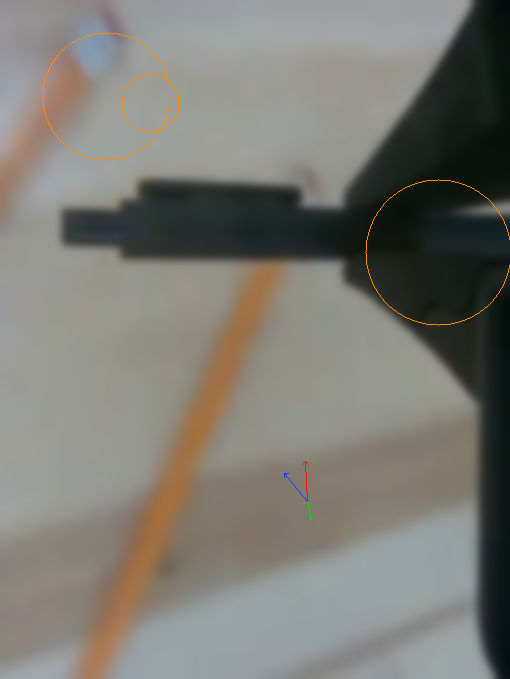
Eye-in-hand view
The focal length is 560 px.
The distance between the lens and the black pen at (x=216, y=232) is 4 inches.
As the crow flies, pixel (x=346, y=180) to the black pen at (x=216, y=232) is 5 inches.
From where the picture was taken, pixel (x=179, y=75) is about 7 inches away.
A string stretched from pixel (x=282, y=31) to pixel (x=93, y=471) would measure 6 inches.
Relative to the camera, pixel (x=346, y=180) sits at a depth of 8 inches.
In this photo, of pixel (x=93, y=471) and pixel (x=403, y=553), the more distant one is pixel (x=403, y=553).
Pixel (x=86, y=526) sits 7 inches from the camera.
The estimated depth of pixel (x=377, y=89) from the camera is 8 inches.
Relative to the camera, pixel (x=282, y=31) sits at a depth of 7 inches.
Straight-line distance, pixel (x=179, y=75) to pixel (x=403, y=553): 7 inches.
